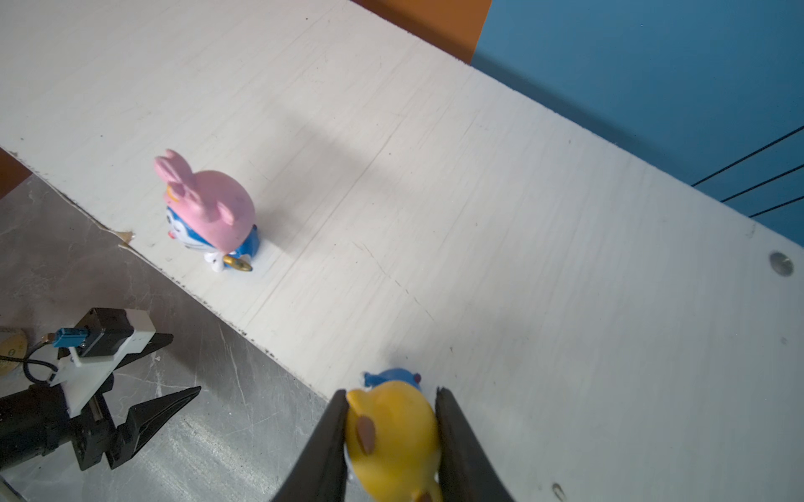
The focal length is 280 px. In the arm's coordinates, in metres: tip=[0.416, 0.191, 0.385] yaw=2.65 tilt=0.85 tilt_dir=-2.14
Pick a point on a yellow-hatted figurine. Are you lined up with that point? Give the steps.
Yellow-hatted figurine: pixel (392, 439)
Going straight down, the gripper lands at: (395, 405)
Error right in the picture ≈ -0.003 m
Error up in the picture ≈ -0.006 m
Picture right, in the arm's axes = (cos(yaw), sin(yaw)) = (cos(2.65), sin(2.65)) = (-0.882, 0.472)
Picture up, in the arm's axes = (-sin(yaw), cos(yaw)) = (-0.472, -0.882)
Move = error right × picture right + error up × picture up = -0.003 × (-0.882, 0.472) + (-0.006) × (-0.472, -0.882) = (0.005, 0.004) m
New position = tip + move = (0.416, 0.191) + (0.005, 0.004) = (0.421, 0.195) m
Length of the move = √(0.005² + 0.004²) = 0.006 m
Lined up (within 0.02 m)? 0.006 < 0.02, so yes
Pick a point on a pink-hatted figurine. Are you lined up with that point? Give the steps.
Pink-hatted figurine: pixel (209, 213)
Going straight down, the gripper lands at: (395, 405)
Error right in the picture ≈ -0.062 m
Error up in the picture ≈ 0.054 m
Picture right, in the arm's axes = (cos(yaw), sin(yaw)) = (cos(2.65), sin(2.65)) = (-0.882, 0.472)
Picture up, in the arm's axes = (-sin(yaw), cos(yaw)) = (-0.472, -0.882)
Move = error right × picture right + error up × picture up = -0.062 × (-0.882, 0.472) + 0.054 × (-0.472, -0.882) = (0.029, -0.077) m
New position = tip + move = (0.416, 0.191) + (0.029, -0.077) = (0.445, 0.114) m
Length of the move = √(0.029² + (-0.077)²) = 0.082 m
Lined up (within 0.02 m)? 0.082 ≥ 0.02, so no
